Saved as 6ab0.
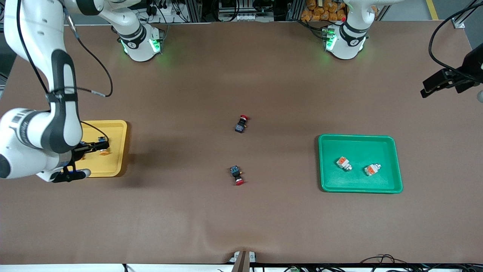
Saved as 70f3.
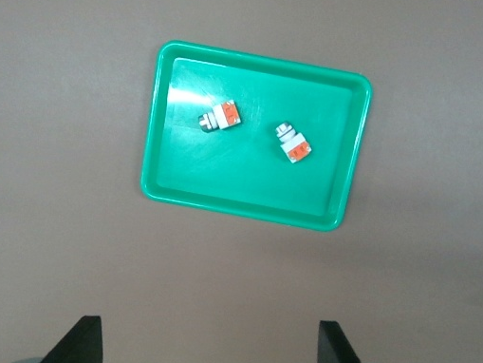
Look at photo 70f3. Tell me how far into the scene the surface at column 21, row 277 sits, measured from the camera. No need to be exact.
64 cm

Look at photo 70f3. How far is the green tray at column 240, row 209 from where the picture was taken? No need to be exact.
61 cm

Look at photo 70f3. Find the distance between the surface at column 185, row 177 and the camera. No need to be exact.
62 cm

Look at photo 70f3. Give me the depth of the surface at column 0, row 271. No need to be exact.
64 cm

